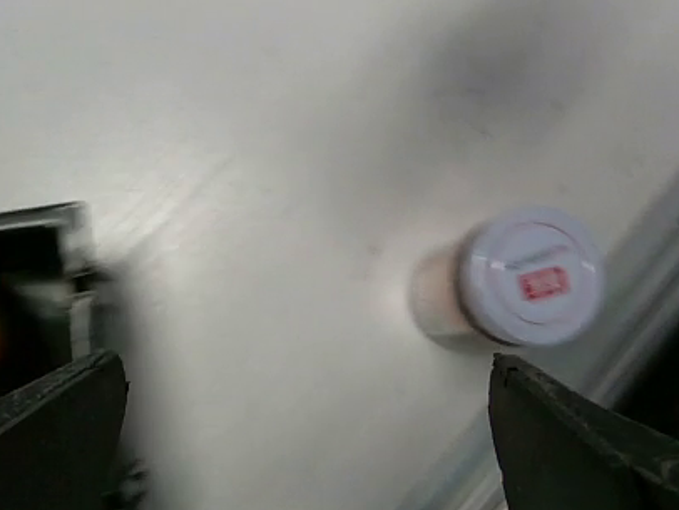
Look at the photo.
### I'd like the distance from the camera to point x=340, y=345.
35.9 cm, roughly.

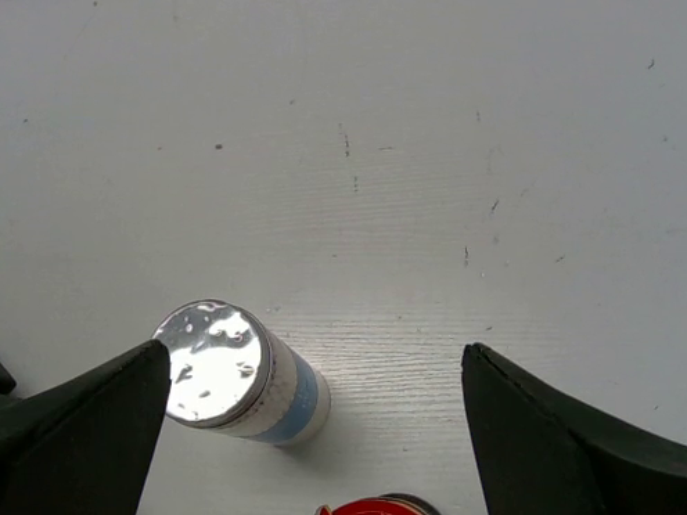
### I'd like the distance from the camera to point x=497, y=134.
42.4 cm, roughly.

